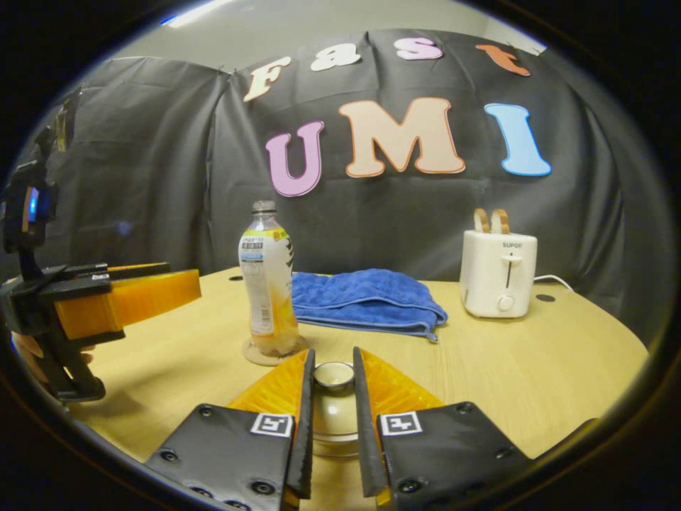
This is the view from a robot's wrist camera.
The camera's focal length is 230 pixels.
> What's the camera's distance to pixel (x=511, y=316) in m?
Its depth is about 0.311 metres.
> Please report how much more distance separates the camera from pixel (x=296, y=276) than from pixel (x=280, y=345). (in m)
Depth difference is 0.288 metres.
> Nearer to camera: pixel (x=320, y=411), or pixel (x=429, y=385)?
Pixel (x=320, y=411) is the nearer one.
> distance from camera to pixel (x=307, y=233) in m?
The camera is 0.804 metres from pixel (x=307, y=233).
> Is pixel (x=384, y=259) at less than 0.41 metres from the camera?
Nope
> From pixel (x=320, y=411), how far is pixel (x=280, y=345) in m?
roughly 0.178 metres
